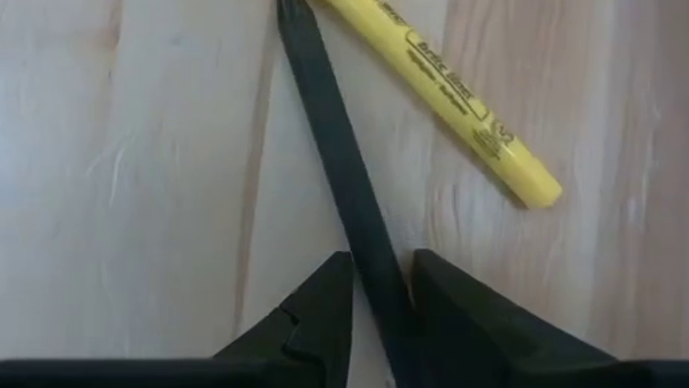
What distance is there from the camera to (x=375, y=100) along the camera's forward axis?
11.1cm

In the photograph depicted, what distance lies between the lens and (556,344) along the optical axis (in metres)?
0.06

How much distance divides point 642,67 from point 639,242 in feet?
0.15

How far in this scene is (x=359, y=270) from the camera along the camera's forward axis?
108 mm

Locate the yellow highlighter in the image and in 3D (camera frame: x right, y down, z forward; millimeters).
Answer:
[408,51], at (15, -34, 103)

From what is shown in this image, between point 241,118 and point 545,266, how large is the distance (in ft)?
0.28

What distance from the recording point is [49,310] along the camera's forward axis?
0.11 meters

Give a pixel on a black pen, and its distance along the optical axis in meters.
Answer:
(328,152), 0.106 meters

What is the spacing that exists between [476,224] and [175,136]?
8.0 centimetres

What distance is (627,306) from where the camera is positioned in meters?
0.11

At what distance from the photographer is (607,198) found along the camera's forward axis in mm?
109

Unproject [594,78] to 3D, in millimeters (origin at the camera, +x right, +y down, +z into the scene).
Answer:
(64, -30, 111)

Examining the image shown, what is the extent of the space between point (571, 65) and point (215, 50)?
0.303ft

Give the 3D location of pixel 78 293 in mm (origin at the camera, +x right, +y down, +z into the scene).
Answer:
(-70, 26, 113)

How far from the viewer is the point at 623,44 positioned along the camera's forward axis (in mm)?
112

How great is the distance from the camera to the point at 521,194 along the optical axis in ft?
0.34
